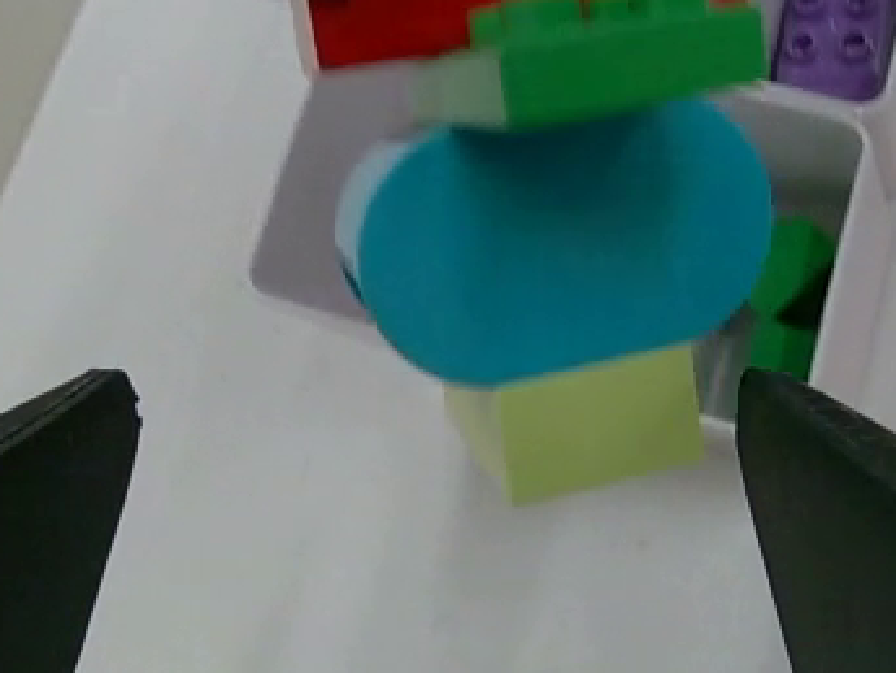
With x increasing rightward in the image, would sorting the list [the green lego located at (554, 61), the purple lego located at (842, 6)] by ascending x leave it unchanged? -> yes
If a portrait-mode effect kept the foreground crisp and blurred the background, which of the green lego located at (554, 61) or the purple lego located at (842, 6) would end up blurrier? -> the purple lego
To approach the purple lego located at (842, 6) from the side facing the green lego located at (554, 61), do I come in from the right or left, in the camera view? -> left
